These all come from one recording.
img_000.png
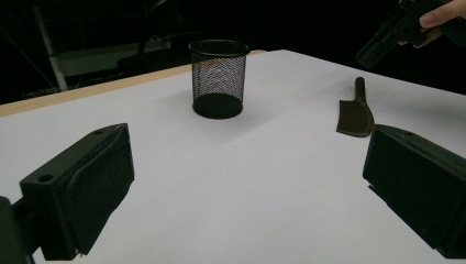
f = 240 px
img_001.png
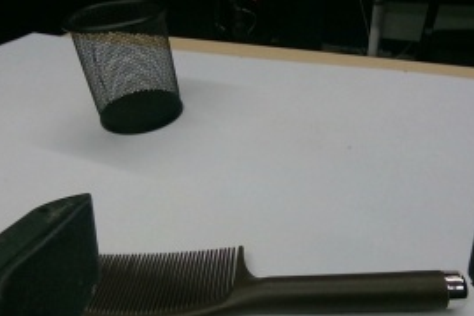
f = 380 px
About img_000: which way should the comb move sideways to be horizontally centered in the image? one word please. left
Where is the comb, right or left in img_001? left
